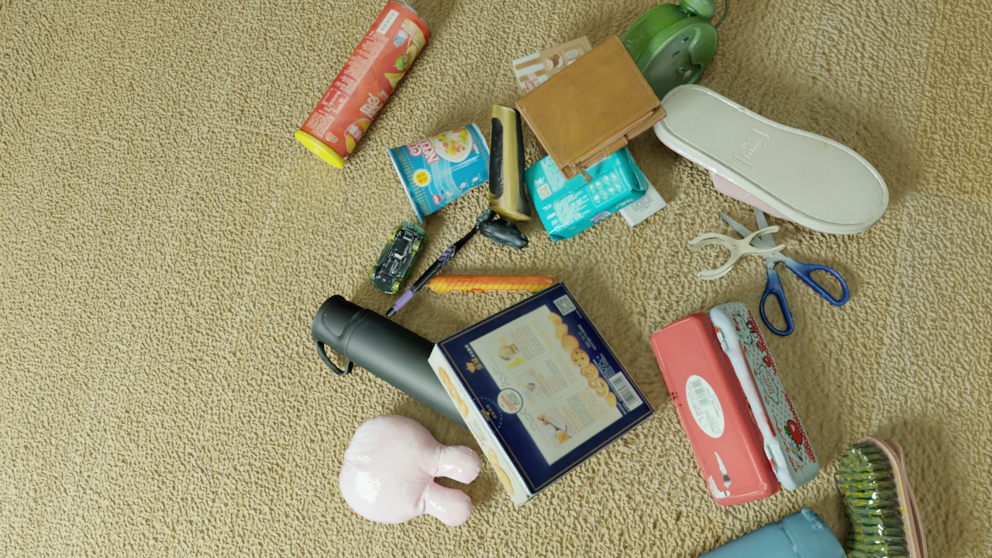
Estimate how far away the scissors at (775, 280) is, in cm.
80.3
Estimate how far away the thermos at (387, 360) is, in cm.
82.6
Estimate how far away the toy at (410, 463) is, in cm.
79.9
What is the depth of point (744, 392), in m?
0.720
